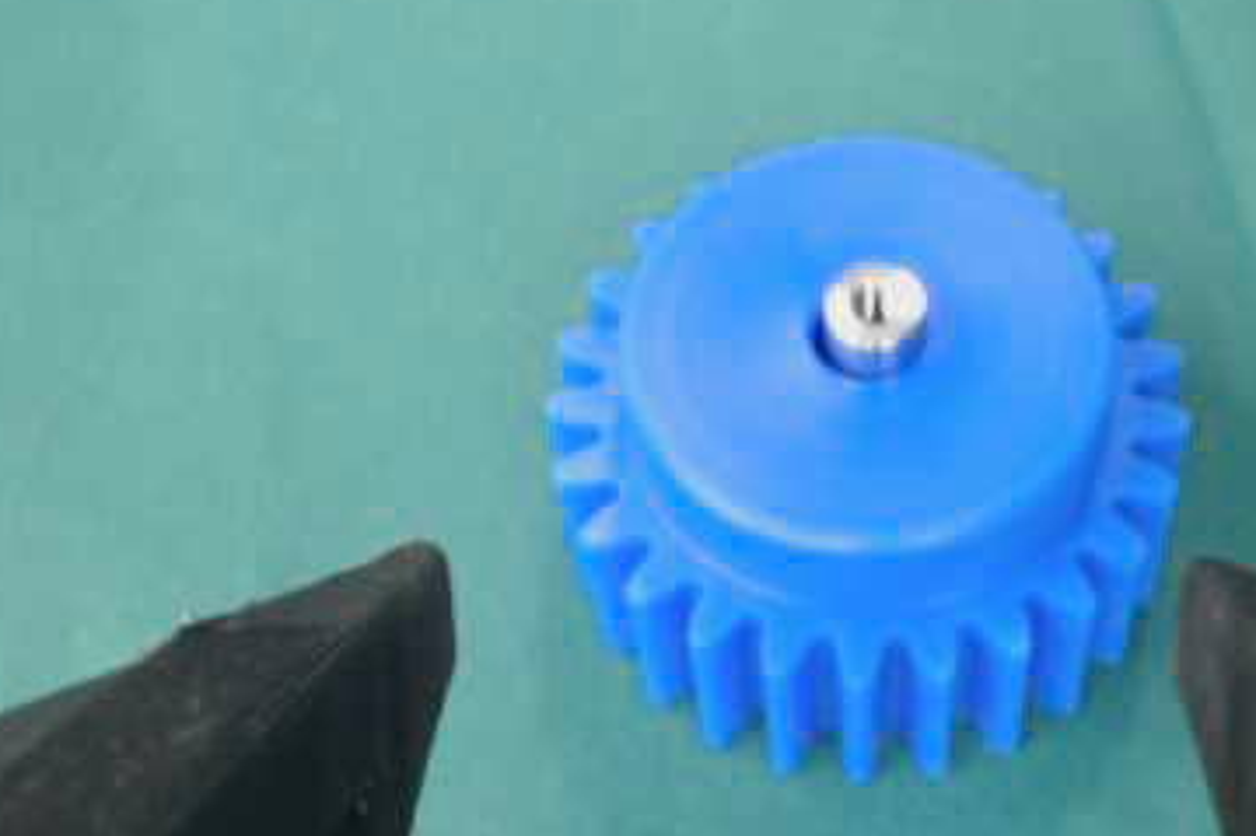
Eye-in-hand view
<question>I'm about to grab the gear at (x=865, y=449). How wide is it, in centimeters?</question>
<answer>My estimate is 7.8cm.</answer>
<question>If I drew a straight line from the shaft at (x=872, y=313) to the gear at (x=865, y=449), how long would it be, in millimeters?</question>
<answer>approx 18mm</answer>
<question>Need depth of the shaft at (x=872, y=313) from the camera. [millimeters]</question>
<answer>Roughly 267mm from the viewpoint.</answer>
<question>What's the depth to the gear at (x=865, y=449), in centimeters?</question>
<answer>Its depth is about 25.9cm.</answer>
